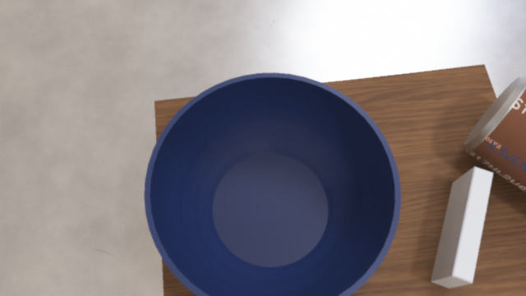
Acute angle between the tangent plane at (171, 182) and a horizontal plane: 65°
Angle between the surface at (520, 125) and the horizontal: 32°
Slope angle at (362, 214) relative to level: 55°
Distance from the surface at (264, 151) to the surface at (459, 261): 15.0 cm
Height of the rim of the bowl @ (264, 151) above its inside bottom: 5.9 cm
